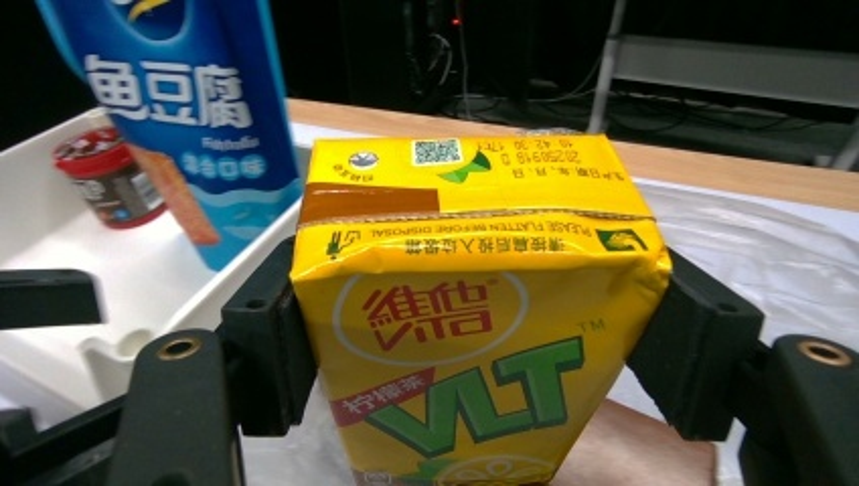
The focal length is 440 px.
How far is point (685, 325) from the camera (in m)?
0.069
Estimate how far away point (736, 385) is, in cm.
6.7
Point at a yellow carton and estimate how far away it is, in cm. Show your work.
Location: (471, 312)
Edges: (302, 310), (653, 310)
Apparent span = 653 - 302 = 351 px
Real span ≈ 5.7 cm
Distance = focal length × real span / apparent span = 440 × 5.7 / 351 = 7.1 cm
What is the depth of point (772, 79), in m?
1.340
